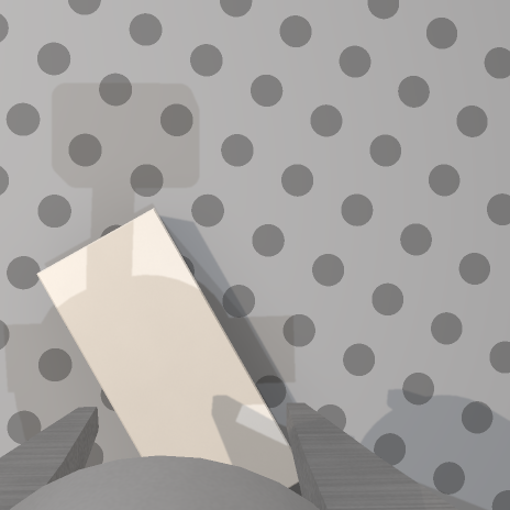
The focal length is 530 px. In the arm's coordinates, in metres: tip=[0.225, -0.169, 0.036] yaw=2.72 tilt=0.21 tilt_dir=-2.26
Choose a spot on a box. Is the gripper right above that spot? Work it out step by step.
Box: pixel (164, 352)
Where the gripper would land: (191, 371)
Error right in the picture ~ -0.012 m
Error up in the picture ~ 0.010 m
Picture right, in the arm's axes = (cos(yaw), sin(yaw)) = (cos(2.72), sin(2.72)) = (-0.912, 0.409)
Picture up, in the arm's axes = (-sin(yaw), cos(yaw)) = (-0.409, -0.912)
Move = error right * picture right + error up * picture up = -0.012 * (-0.912, 0.409) + 0.010 * (-0.409, -0.912) = (0.007, -0.014) m
New position = tip + move = (0.225, -0.169) + (0.007, -0.014) = (0.232, -0.183) m
Distance to move = sqrt(0.007**2 + (-0.014)**2) = 0.016 m
Lined up (within 0.02 m)? 0.016 < 0.02, so yes
